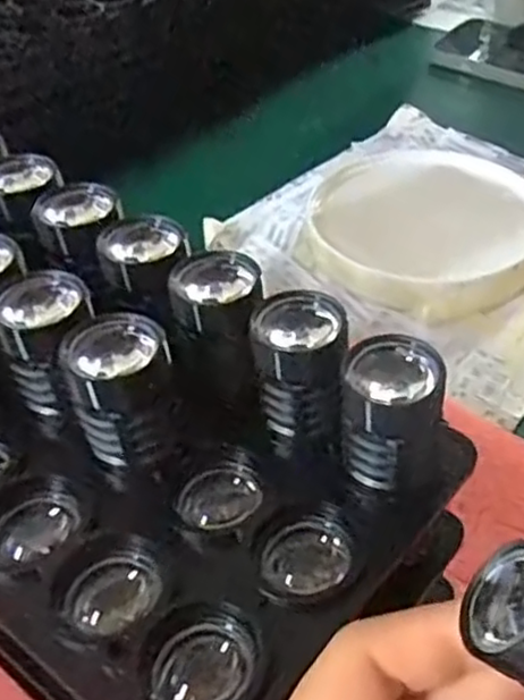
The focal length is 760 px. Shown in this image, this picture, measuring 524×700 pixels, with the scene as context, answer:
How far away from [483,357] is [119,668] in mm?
216

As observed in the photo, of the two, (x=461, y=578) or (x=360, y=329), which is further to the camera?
(x=360, y=329)

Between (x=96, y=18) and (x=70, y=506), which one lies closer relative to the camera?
(x=70, y=506)

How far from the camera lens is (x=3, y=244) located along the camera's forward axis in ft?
0.690

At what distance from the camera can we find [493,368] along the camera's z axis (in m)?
0.314

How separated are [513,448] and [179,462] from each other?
138 millimetres

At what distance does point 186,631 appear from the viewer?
0.159 meters

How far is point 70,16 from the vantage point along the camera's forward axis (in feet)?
1.429

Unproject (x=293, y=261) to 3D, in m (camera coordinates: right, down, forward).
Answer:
(0.017, -0.043, 0.381)

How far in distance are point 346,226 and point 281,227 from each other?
0.134 feet

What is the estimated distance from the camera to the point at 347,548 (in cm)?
17.0

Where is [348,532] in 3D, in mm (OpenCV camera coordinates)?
(20, 42, 172)

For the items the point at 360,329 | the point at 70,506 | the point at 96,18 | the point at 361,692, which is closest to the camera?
the point at 361,692

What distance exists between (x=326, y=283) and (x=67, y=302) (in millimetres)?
197

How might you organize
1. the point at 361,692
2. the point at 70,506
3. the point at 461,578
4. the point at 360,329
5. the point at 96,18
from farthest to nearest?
the point at 96,18 → the point at 360,329 → the point at 461,578 → the point at 70,506 → the point at 361,692

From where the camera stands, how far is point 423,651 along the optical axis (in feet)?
0.469

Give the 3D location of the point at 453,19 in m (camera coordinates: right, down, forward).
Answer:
(0.162, -0.275, 0.628)

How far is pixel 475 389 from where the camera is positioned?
30.7cm

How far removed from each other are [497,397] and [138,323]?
0.174m

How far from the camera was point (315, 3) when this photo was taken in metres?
0.563

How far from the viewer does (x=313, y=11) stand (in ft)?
1.862

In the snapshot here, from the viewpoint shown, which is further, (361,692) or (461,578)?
(461,578)

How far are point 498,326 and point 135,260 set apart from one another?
19.5 cm
